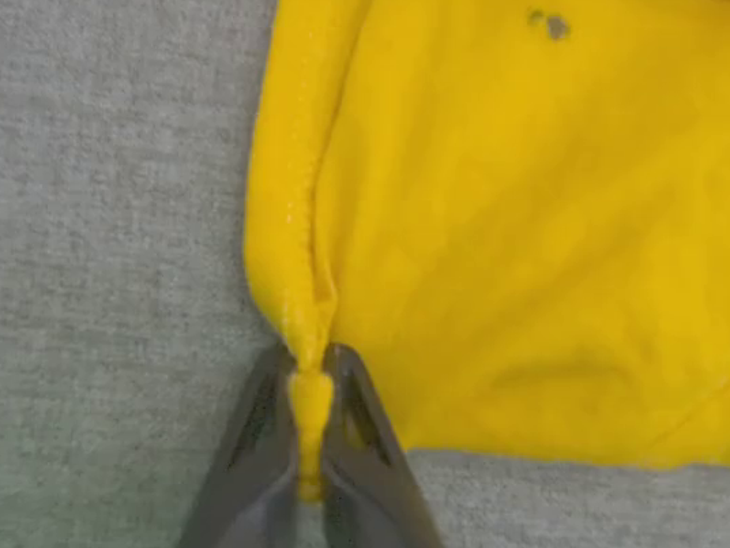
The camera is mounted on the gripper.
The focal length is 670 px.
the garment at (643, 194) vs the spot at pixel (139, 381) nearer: the spot at pixel (139, 381)
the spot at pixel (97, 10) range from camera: 0.11 m
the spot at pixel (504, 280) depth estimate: 0.11 m
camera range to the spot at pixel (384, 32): 0.12 m
